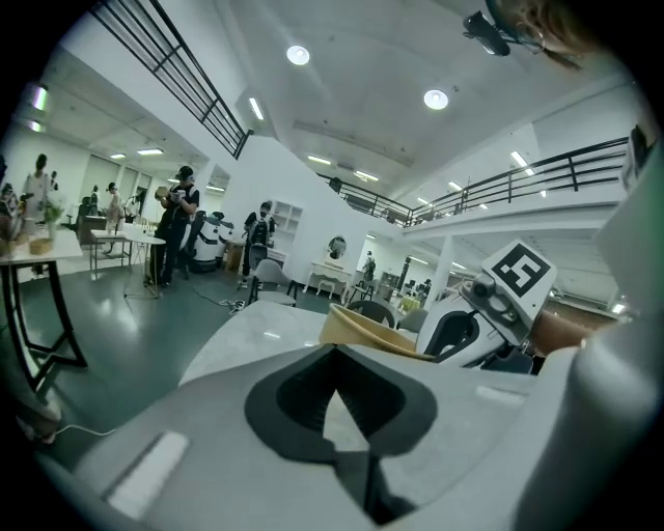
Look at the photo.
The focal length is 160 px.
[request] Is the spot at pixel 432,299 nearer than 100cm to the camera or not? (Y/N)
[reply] N.
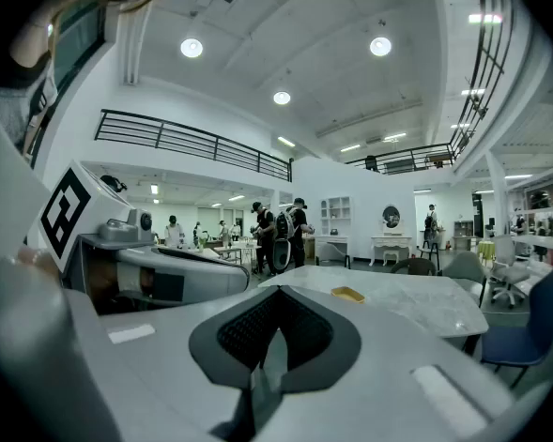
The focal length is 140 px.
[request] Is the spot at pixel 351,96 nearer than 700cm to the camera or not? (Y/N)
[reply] Y.
